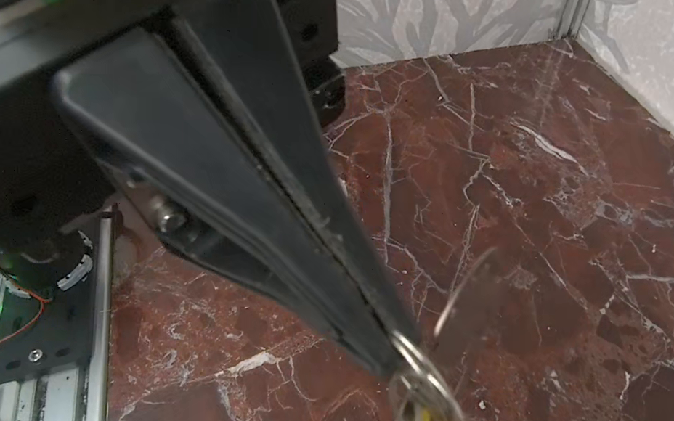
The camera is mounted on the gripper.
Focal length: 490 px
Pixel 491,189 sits 56.5 centimeters from the camera.
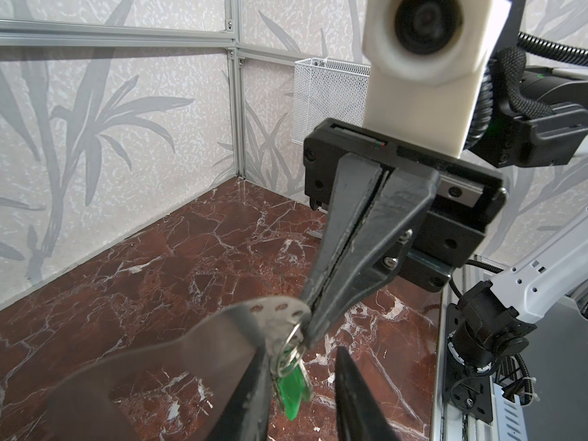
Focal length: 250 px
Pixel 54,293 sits 48.7 centimeters from the camera.
